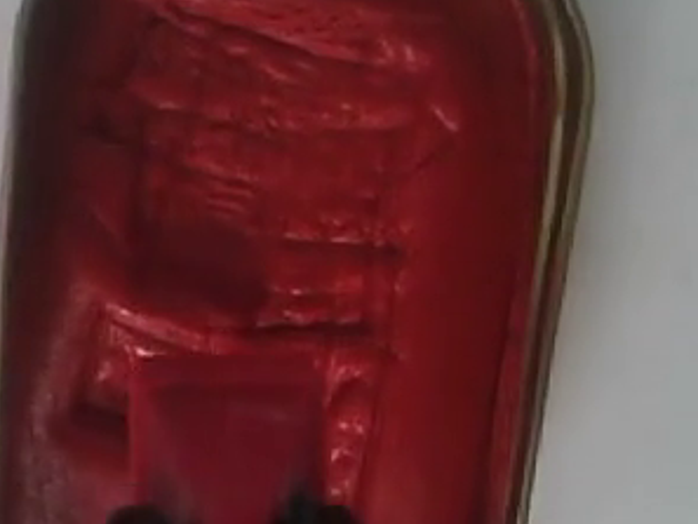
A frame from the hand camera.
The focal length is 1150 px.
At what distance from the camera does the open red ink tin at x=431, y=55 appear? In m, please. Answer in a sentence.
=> From the viewpoint of this photo, the open red ink tin at x=431, y=55 is 0.175 m away.
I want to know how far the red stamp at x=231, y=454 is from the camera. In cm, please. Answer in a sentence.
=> Along the camera's viewing axis, the red stamp at x=231, y=454 is 11.5 cm out.
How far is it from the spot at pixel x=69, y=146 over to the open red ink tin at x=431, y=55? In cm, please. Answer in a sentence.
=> In the real scene, the spot at pixel x=69, y=146 and the open red ink tin at x=431, y=55 are separated by 5.5 cm, point to point.
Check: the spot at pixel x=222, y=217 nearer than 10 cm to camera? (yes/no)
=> no
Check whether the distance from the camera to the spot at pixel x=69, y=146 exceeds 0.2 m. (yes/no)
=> no
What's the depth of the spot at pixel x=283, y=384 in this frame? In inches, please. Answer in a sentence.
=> Measured from the camera, the spot at pixel x=283, y=384 is 4.8 in away.
